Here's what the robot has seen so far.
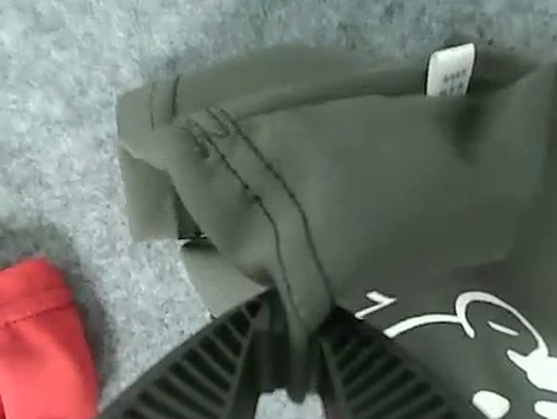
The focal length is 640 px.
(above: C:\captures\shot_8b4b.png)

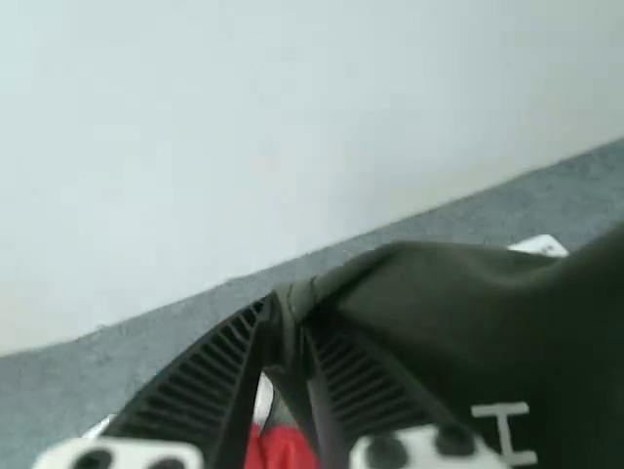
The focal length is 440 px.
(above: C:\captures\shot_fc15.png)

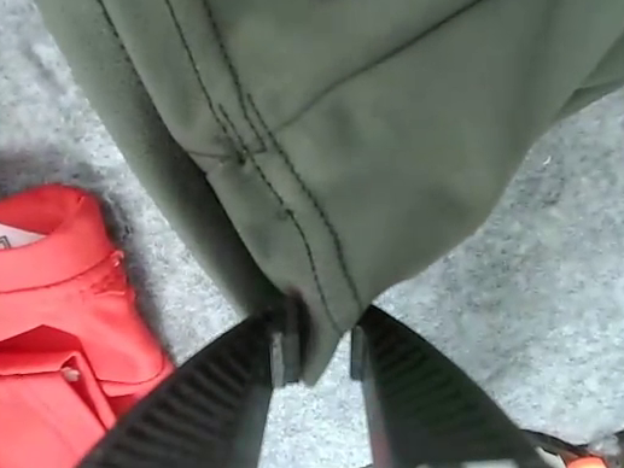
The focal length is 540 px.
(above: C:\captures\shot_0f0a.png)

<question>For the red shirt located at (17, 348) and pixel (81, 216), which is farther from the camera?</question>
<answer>red shirt located at (17, 348)</answer>
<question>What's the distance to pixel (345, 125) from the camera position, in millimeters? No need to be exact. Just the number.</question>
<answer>136</answer>
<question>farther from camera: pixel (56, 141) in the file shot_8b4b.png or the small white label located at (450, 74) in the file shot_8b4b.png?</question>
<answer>pixel (56, 141) in the file shot_8b4b.png</answer>
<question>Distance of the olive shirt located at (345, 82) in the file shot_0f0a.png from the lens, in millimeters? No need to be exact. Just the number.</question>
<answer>135</answer>
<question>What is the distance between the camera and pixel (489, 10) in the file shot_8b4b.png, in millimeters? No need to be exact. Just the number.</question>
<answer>195</answer>
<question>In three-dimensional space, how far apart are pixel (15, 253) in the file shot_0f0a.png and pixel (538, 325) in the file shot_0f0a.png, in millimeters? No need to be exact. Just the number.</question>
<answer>180</answer>
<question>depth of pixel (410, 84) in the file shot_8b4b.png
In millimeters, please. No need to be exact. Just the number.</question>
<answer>171</answer>
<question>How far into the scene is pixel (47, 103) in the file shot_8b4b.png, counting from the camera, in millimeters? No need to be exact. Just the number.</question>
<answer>213</answer>
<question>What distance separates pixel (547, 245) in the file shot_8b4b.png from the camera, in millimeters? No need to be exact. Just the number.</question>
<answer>179</answer>
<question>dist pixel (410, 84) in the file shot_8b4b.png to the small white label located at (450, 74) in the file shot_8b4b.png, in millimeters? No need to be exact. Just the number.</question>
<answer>11</answer>
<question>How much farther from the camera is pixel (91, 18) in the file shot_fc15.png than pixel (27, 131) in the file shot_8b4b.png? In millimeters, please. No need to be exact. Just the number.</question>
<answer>162</answer>
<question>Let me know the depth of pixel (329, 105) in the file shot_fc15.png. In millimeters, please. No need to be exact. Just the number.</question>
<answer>470</answer>
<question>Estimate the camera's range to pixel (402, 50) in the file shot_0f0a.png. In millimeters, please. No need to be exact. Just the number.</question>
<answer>133</answer>
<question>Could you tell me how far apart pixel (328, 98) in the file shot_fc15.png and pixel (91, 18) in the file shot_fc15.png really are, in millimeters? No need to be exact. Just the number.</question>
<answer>228</answer>
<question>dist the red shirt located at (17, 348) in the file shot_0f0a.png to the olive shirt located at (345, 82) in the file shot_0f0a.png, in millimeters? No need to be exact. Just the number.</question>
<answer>133</answer>
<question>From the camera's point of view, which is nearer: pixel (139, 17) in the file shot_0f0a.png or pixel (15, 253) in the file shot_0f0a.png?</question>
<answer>pixel (139, 17) in the file shot_0f0a.png</answer>
